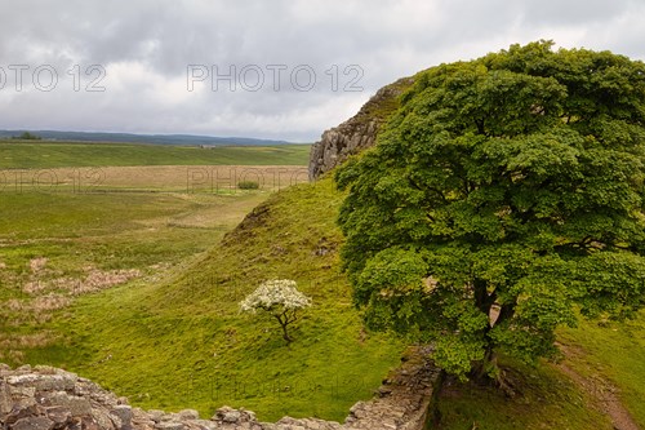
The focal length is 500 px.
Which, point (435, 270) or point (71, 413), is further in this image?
point (435, 270)

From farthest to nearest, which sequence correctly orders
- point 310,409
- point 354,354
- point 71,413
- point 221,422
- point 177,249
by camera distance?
1. point 177,249
2. point 354,354
3. point 310,409
4. point 221,422
5. point 71,413

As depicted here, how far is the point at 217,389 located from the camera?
28.6m

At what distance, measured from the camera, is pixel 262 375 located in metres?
29.1

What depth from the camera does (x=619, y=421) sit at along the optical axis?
24825mm

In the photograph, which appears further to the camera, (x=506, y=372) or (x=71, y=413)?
(x=506, y=372)

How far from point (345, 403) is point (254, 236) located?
1229 inches

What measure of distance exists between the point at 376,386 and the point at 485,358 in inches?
231

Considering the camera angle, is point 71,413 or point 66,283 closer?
point 71,413

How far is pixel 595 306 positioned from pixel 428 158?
866 centimetres

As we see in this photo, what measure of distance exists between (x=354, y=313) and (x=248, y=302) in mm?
7633

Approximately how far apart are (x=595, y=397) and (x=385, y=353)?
11.0 metres

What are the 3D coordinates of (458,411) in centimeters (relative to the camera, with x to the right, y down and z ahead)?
(627, 904, 2315)

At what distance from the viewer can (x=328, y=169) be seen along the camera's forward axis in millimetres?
78308

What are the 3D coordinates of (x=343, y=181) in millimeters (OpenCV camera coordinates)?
(1048, -1659, 24811)

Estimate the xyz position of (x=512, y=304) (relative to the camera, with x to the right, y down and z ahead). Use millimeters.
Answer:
(8291, 3885, 21953)

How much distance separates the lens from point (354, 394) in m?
25.4

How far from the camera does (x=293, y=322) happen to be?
111 feet

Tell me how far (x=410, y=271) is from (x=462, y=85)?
8.68 metres

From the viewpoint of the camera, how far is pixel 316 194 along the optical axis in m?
60.5

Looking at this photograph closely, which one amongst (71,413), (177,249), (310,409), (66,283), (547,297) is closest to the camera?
(71,413)

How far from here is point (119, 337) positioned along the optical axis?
40.0m

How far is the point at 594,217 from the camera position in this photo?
67.4ft
